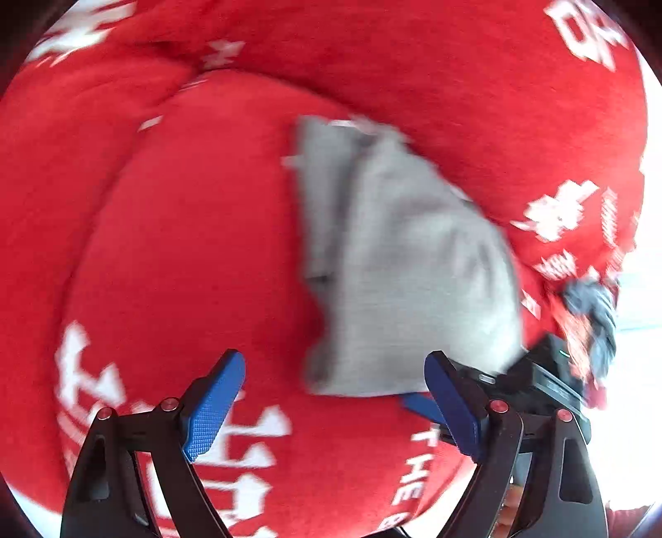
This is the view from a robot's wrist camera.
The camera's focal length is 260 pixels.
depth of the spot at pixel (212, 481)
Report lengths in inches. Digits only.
4.7
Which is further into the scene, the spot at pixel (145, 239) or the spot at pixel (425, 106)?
spot at pixel (425, 106)
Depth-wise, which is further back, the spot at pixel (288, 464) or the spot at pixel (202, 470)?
spot at pixel (288, 464)
